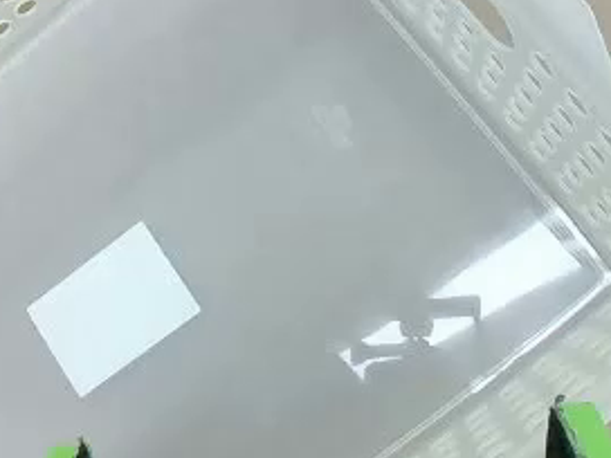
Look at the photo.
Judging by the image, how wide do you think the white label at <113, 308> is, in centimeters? 3.3cm
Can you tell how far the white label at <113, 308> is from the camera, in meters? 0.253m
